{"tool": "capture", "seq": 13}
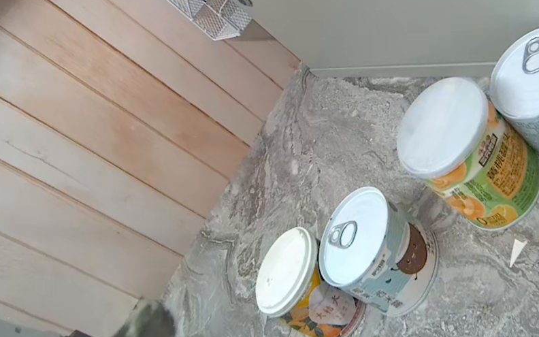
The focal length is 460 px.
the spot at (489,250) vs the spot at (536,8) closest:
the spot at (536,8)
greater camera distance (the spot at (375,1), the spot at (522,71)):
the spot at (375,1)
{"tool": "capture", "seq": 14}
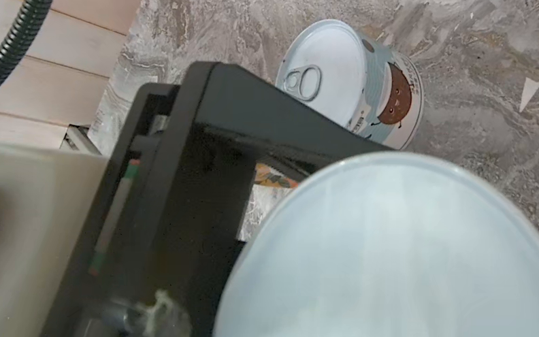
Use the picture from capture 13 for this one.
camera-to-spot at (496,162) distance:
11.3 inches
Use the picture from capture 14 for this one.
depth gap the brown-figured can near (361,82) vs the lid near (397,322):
6.0 inches
